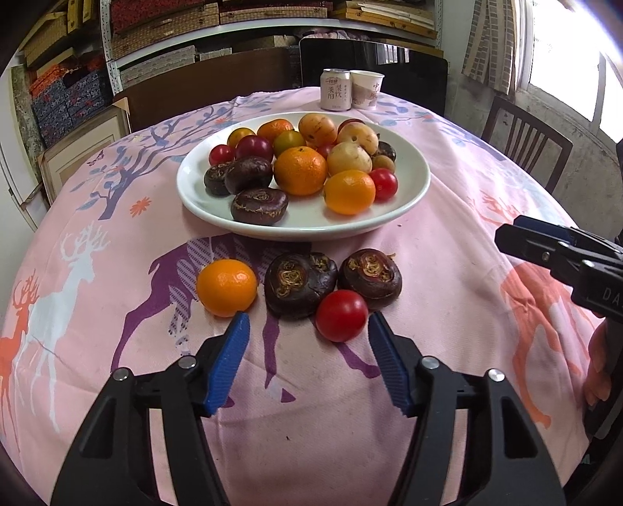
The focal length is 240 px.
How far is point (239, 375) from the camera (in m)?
0.12
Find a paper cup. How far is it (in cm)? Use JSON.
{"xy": [366, 83], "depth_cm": 38.0}
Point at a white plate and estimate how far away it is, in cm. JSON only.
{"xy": [308, 220], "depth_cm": 19.0}
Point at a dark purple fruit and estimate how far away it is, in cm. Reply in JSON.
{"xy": [297, 281], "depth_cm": 13.9}
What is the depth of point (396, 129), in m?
0.35
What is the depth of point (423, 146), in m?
0.30
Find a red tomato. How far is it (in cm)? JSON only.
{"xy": [342, 311], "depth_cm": 12.0}
